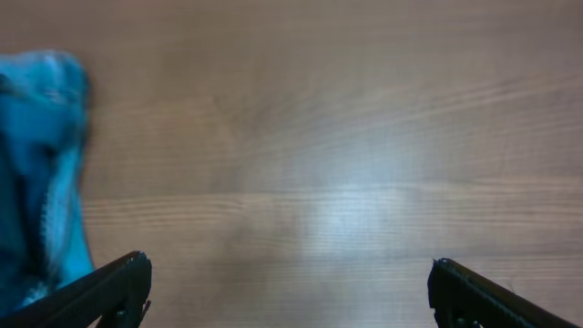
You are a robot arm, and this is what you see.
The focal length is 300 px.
tool tip to the cloth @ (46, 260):
32.6 cm
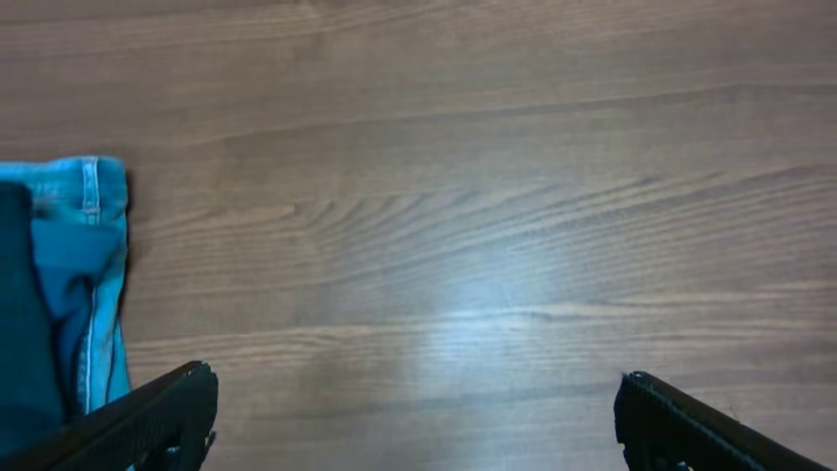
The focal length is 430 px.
tool tip to the cloth @ (76, 185):
42.5 cm
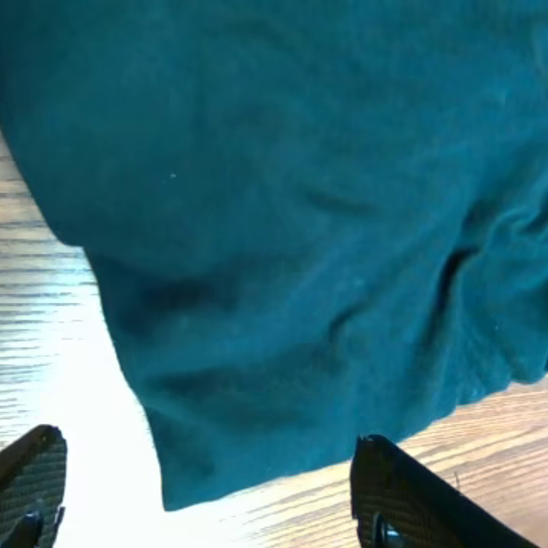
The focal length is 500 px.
tool tip to the cloth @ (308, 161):
9.8 cm
